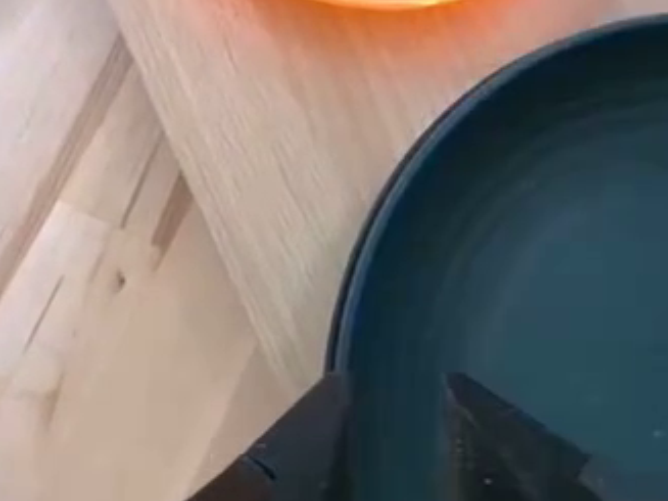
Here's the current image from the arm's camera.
Guess how far the shelf at (242,160) is from the lens. Answer in a sentence.
In this image, the depth of the shelf at (242,160) is roughly 20.5 cm.
Can you tell how far the surface at (97,320) is from the camera? Answer in a sentence.
The photo places the surface at (97,320) at a depth of 23.5 cm.
Find the distance between the surface at (105,289) and the shelf at (242,160). Answer in a sentence.
The distance from the surface at (105,289) to the shelf at (242,160) is 7.5 cm.
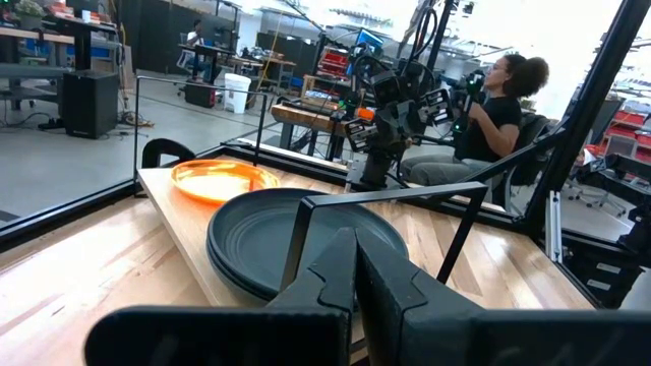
Guess how far the surface at (480,221) is from the lens. Answer in a sentence.
In this image, the depth of the surface at (480,221) is roughly 75.1 cm.
Can you tell how far the surface at (424,171) is from the camera? Answer in a sentence.
The photo places the surface at (424,171) at a depth of 205.3 cm.
Find the distance between the surface at (424,171) and the surface at (244,54). Answer in a sentence.
The distance from the surface at (424,171) to the surface at (244,54) is 390.0 cm.
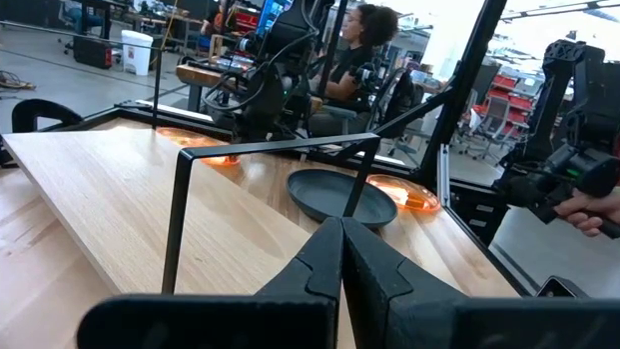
Guess how far the surface at (277,84) is from the lens. Answer in a sentence.
In this image, the depth of the surface at (277,84) is roughly 54.4 cm.
Can you tell how far the surface at (460,19) is from the camera? Answer in a sentence.
The photo places the surface at (460,19) at a depth of 411.9 cm.
Find the distance between the surface at (460,19) and the surface at (56,336). Answer in a sentence.
The distance from the surface at (460,19) to the surface at (56,336) is 491.0 cm.
